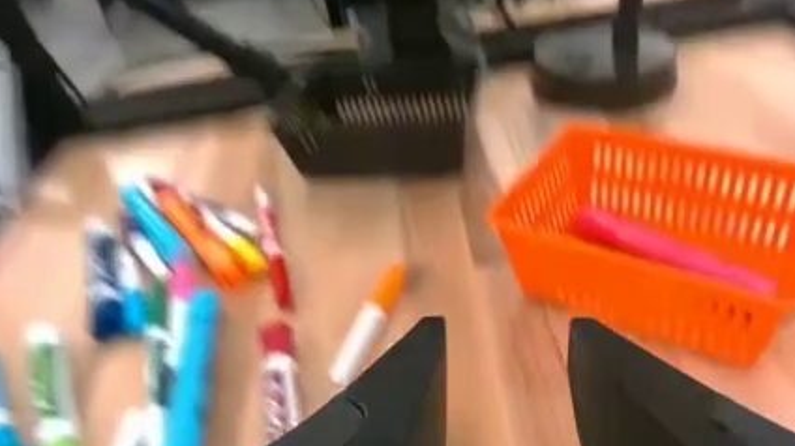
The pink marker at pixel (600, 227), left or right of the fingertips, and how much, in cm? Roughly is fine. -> right 8 cm
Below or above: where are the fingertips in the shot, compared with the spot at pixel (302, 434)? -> above
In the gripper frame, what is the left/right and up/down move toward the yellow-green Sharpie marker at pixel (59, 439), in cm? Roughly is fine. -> left 20 cm, down 14 cm
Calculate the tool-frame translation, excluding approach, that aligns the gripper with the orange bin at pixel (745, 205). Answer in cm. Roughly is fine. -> right 15 cm, down 5 cm
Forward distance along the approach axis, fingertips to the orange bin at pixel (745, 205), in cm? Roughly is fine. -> about 23 cm
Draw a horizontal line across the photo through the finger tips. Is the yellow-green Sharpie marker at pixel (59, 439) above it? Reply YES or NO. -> NO
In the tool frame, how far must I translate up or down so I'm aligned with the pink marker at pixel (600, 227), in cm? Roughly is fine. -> down 7 cm
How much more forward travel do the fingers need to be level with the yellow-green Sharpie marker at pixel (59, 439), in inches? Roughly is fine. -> about 5 in
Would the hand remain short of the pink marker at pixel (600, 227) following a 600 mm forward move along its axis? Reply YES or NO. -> NO
